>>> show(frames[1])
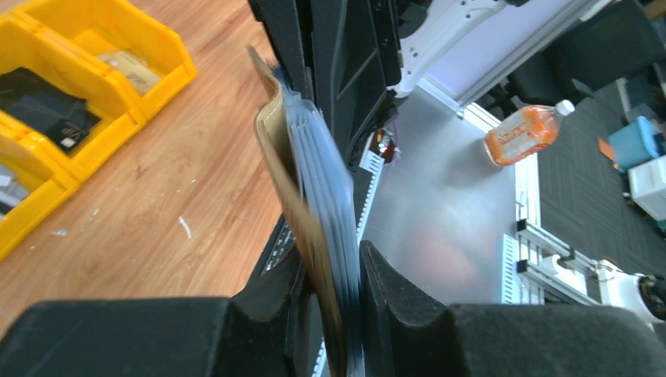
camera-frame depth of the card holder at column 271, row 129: 10.3 centimetres, roughly.
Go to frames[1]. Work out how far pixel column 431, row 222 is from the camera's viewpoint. The camera is 68.5 centimetres from pixel column 431, row 222.
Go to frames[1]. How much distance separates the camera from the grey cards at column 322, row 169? The depth is 9.4 centimetres.
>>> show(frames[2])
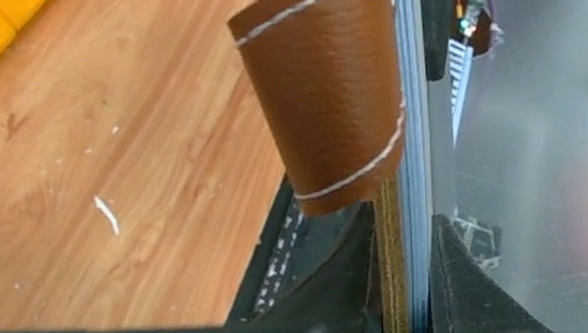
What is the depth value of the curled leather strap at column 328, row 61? I'd estimate 7.1 centimetres.
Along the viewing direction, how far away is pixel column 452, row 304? It's about 8.3 centimetres away.
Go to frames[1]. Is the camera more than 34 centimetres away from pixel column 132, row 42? Yep
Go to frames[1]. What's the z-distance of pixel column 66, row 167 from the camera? 38.4 centimetres.
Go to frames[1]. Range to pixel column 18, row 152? Roughly 36.4 centimetres from the viewpoint.
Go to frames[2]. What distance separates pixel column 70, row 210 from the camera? Somewhere near 49.9 centimetres.
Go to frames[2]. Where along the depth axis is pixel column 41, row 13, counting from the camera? It's 56.2 centimetres away.
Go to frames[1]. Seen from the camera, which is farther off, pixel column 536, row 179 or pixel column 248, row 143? Pixel column 536, row 179 sits farther back.
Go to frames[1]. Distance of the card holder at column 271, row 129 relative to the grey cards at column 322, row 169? About 2.2 centimetres apart.
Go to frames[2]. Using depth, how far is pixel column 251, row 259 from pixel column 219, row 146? Around 10.0 centimetres.
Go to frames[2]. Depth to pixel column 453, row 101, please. Approximately 61.6 centimetres.
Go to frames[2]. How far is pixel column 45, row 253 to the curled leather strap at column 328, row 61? approx 45.3 centimetres
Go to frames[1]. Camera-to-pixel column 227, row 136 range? Around 55.1 centimetres.
